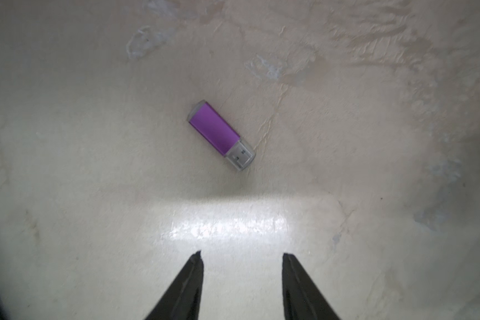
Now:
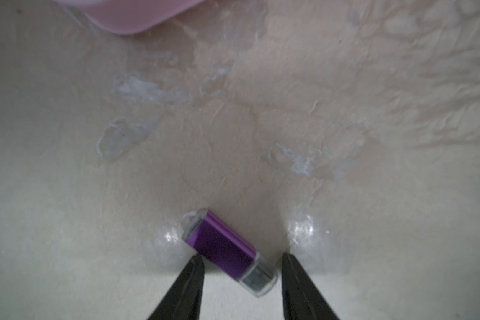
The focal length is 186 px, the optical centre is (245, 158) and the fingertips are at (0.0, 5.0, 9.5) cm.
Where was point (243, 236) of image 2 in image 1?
[231, 126]
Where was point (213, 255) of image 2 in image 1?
[208, 135]
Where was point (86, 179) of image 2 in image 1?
[115, 73]
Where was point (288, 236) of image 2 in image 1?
[264, 128]
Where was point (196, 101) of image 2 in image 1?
[202, 19]
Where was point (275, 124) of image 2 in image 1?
[256, 41]
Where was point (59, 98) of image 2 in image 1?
[101, 7]
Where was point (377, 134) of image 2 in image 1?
[323, 54]
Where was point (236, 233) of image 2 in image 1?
[226, 123]
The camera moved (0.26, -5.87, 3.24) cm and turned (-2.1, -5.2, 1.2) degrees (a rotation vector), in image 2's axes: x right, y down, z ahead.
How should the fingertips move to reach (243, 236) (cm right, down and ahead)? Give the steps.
Match in image 1: (231, 126)
Lens distortion: small
Without the rotation = (231, 126) rotated by (2.1, 5.2, -1.2) degrees = (247, 119)
Shift in y = 119 − 236 = -117 px
Pixels from centre = 119 − 158 = -39 px
Depth = (focal length × move down − pixels from centre × move ahead) ÷ shift = (186 × (-5.87) − (-39) × 3.24) ÷ (-117) = (-1091.82 − (-126.36)) ÷ (-117) = -965.46 ÷ (-117) = 8.3 cm
Right of the camera ≈ -0.1 cm
Down from the camera ≈ 3.3 cm
From the fingertips = (right, down, depth) − fingertips = (-0.1, 3.3, 8.3) − (0.0, 5.0, 9.5) = (-0.1, -1.7, -1.2) cm
Between the fingers? no
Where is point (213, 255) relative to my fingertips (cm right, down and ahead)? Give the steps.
Match in image 1: (208, 135)
Lens distortion: small
Without the rotation = (208, 135) rotated by (2.1, 5.2, -1.2) degrees = (225, 129)
Shift in y = 129 − 255 = -126 px
Pixels from centre = 129 − 158 = -29 px
Depth = (focal length × move down − pixels from centre × move ahead) ÷ shift = (186 × (-5.87) − (-29) × 3.24) ÷ (-126) = (-1091.82 − (-93.96)) ÷ (-126) = -997.86 ÷ (-126) = 7.9 cm
Right of the camera ≈ -1.3 cm
Down from the camera ≈ 3.9 cm
From the fingertips = (right, down, depth) − fingertips = (-1.3, 3.9, 7.9) − (0.0, 5.0, 9.5) = (-1.3, -1.1, -1.6) cm
Between the fingers? maybe
